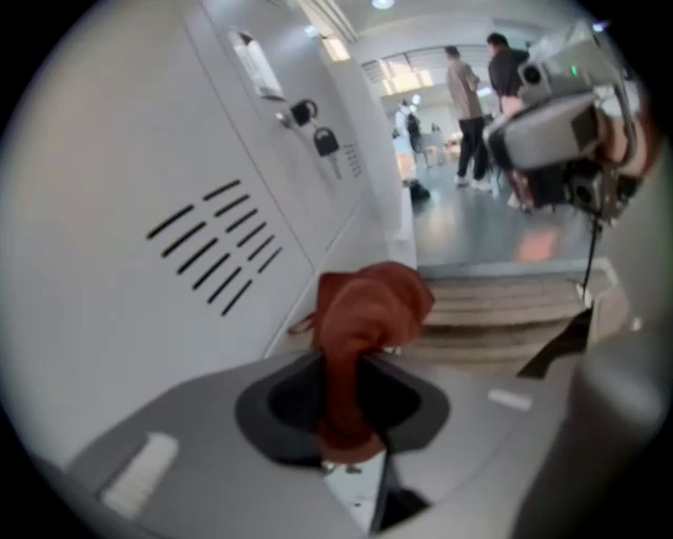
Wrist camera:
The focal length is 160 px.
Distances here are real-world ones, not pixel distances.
The distance from pixel <469, 217> to pixel <273, 272> is 175.5 cm.
Pixel <273, 272> lies at roughly 11.4 cm from the camera.
In the comparison between pixel <437, 188> and pixel <247, 263>, the closer to the camera is pixel <247, 263>.
Depth comparison of pixel <330, 378> and pixel <380, 248>: the farther is pixel <380, 248>.
Pixel <307, 148> is at a depth of 15.0 cm.
The camera is separated from pixel <469, 217> by 120.1 cm.
